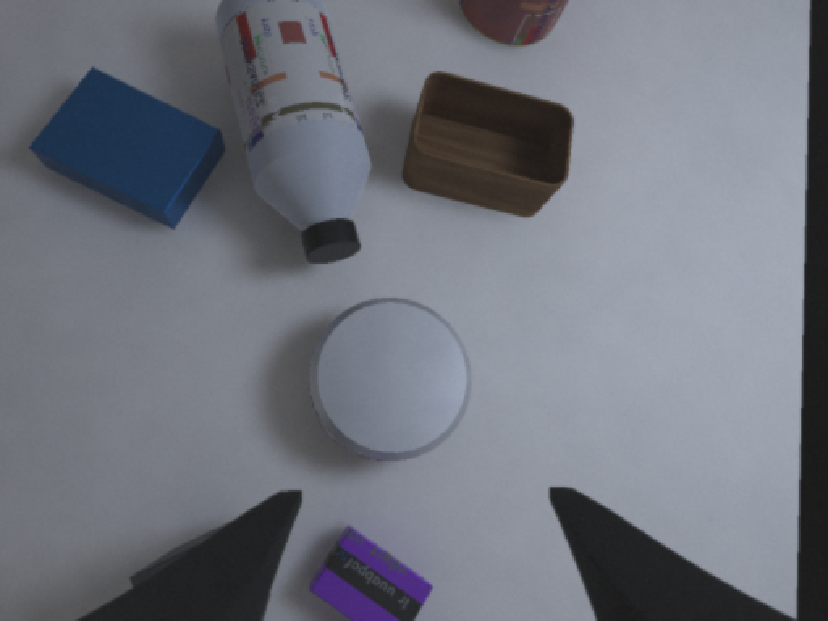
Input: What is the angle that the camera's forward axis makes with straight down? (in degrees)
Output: 18°.
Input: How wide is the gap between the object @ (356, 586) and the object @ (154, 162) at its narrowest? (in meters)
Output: 0.191 m.
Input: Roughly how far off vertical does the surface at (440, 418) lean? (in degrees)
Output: 89°.
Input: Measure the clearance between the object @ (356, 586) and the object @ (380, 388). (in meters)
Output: 0.035 m.
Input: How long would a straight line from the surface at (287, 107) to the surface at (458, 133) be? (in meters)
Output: 0.128 m.
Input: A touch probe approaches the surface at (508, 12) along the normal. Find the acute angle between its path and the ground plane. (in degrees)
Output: 0°.
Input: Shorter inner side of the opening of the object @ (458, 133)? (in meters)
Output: 0.053 m.
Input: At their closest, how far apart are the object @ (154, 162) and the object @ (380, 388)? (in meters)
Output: 0.106 m.
